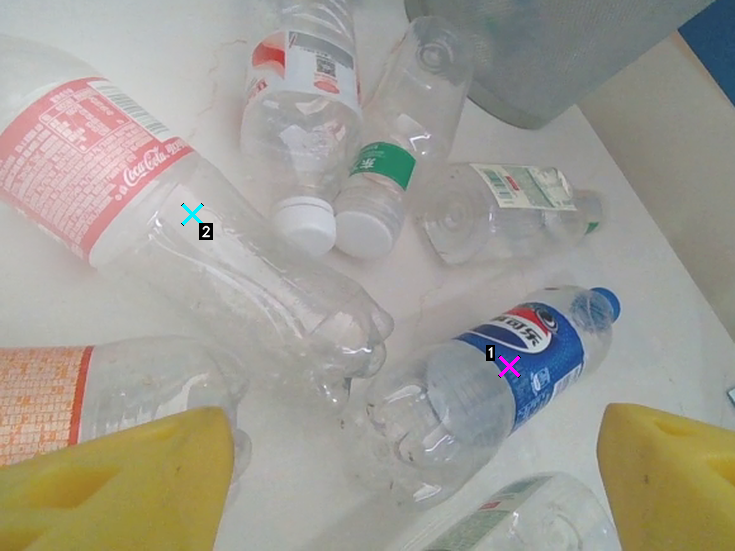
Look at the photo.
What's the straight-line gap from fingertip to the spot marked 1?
0.16 m
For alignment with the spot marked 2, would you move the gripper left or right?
left
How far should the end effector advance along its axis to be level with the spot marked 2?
0.11 m
